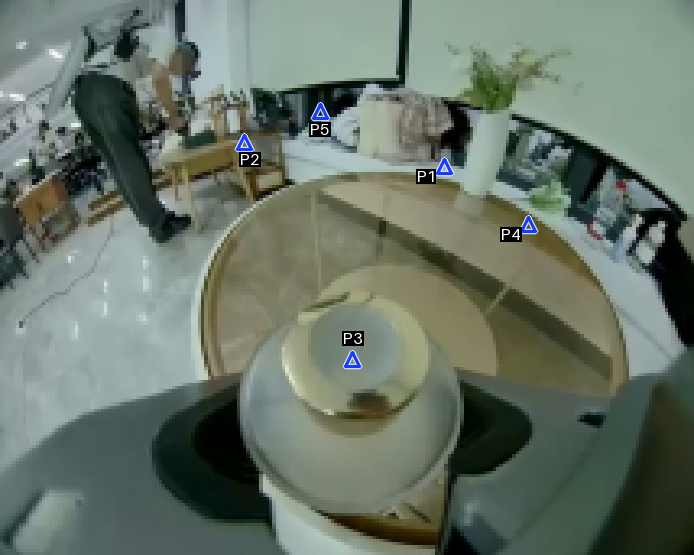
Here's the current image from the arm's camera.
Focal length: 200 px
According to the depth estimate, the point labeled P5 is 131.5 cm from the camera.
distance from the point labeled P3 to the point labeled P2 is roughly 160.9 cm
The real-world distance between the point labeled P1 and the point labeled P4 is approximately 61.9 cm.
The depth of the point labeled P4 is 34.1 cm.
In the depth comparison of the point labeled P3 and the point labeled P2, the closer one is the point labeled P3.
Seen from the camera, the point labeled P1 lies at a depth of 80.9 cm.
